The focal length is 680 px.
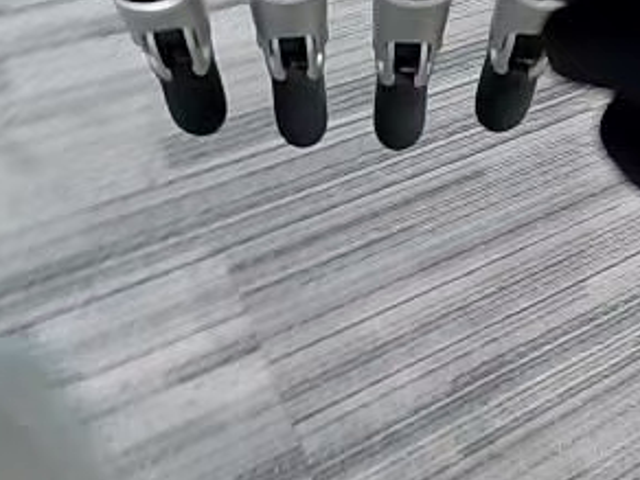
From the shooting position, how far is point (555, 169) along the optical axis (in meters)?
0.745

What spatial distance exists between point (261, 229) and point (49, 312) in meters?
0.192

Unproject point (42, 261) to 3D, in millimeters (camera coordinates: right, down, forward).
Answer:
(-229, 20, 604)

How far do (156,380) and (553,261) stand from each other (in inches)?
16.79

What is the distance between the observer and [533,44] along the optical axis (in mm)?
150

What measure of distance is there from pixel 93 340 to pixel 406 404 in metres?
0.293

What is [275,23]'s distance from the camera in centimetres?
16.0

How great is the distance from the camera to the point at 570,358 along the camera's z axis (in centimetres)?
71.9

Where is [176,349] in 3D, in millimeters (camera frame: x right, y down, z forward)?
(-125, 98, 617)

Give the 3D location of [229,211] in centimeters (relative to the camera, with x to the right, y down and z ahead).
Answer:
(-8.2, -2.5, 64.7)

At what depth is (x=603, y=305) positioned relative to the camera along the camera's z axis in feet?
2.428

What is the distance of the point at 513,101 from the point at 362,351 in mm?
503

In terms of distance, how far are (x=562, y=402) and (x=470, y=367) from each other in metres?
0.118

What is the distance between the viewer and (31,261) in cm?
60.2

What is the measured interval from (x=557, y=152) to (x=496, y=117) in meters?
0.605

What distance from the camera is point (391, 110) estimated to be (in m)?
0.189

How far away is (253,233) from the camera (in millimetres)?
649

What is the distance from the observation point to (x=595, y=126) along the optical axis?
30.07 inches
